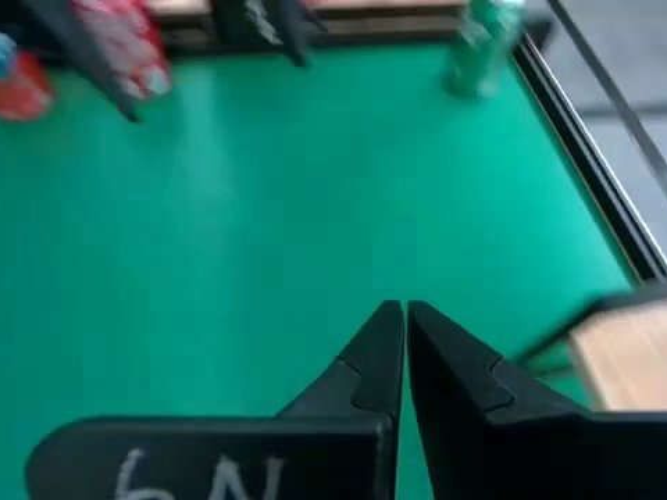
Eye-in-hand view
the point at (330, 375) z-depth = 6.9 centimetres
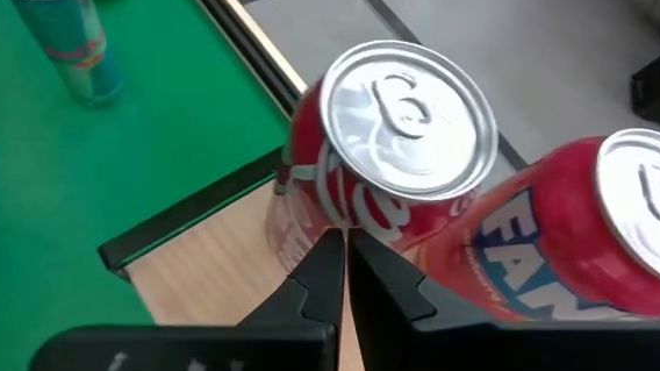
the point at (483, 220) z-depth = 16.1 centimetres
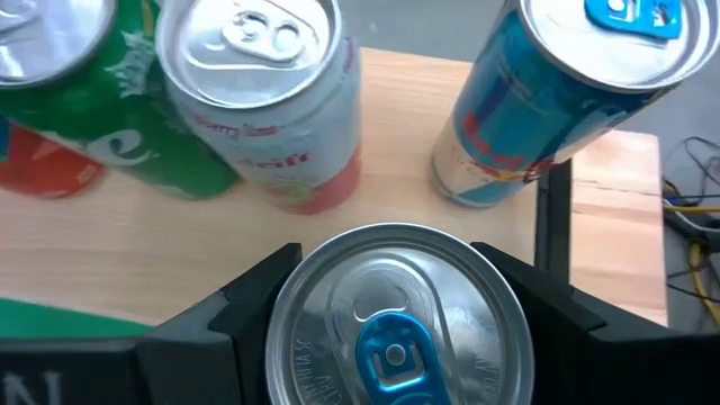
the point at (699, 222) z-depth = 112.3 centimetres
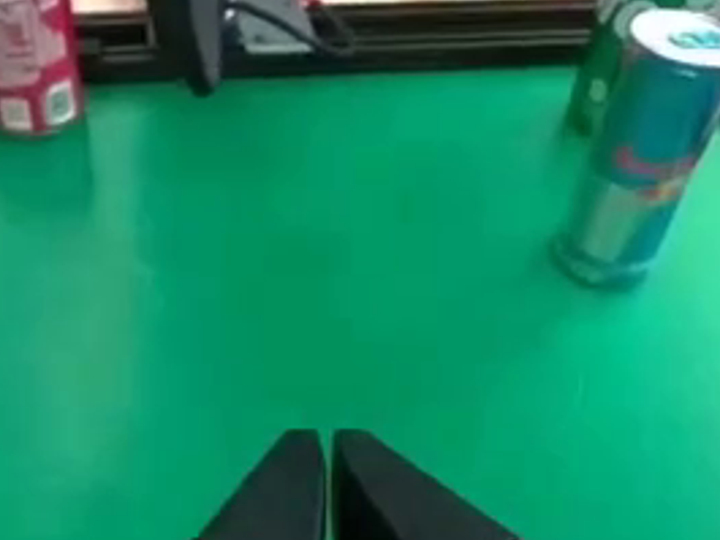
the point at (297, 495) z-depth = 8.3 centimetres
